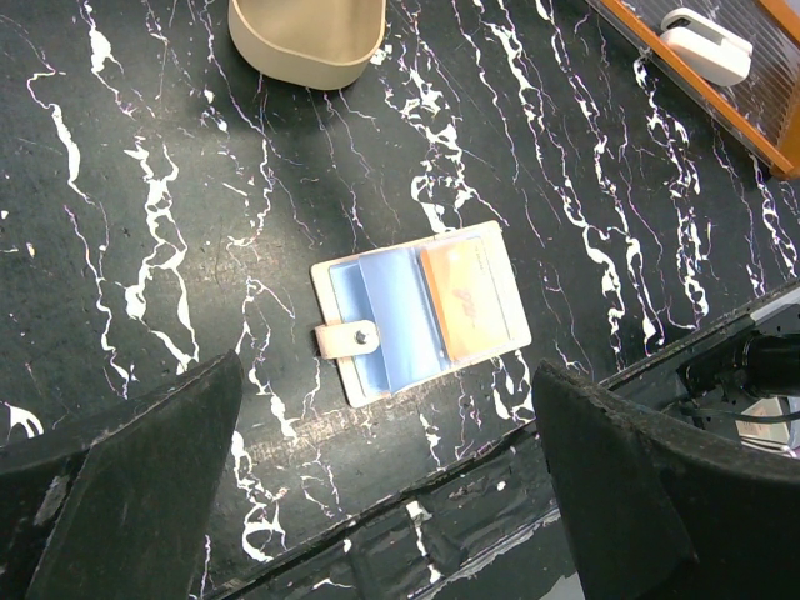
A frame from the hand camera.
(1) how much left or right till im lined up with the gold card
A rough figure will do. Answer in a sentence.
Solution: The lateral move that lines the hand up with the gold card is 6 cm right.
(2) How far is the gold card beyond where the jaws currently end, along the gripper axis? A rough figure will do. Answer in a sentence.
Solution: Projected onto the approach axis, the distance from the fingertips to the gold card comes to 16 cm.
